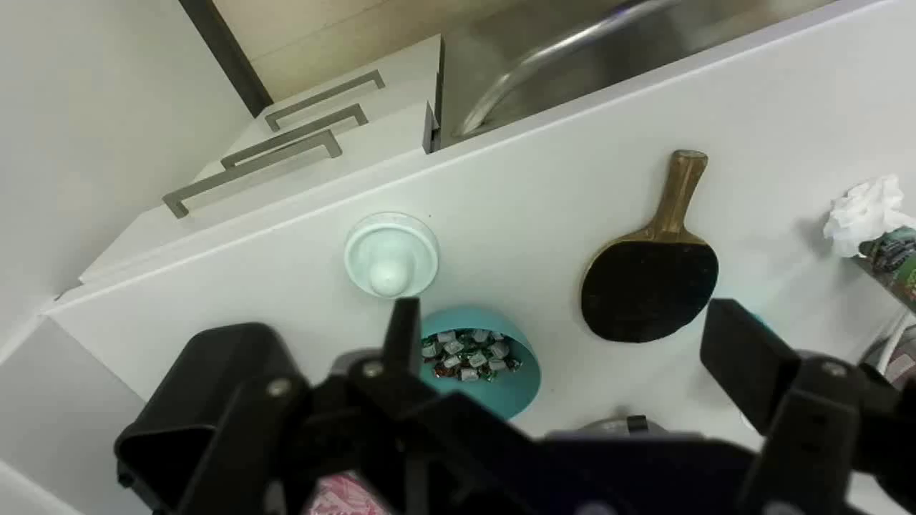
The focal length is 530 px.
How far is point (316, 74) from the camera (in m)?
1.352
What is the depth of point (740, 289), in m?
0.640
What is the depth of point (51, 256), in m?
0.658
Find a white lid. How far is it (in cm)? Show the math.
Pixel: (392, 256)
Edges: (344, 256), (438, 256)
Apparent size = 438 − 344 = 94 px
Physical size ≈ 9.9 cm
Depth = focal length × physical size ÷ apparent size = 530 × 9.9 ÷ 94 = 55.8 cm
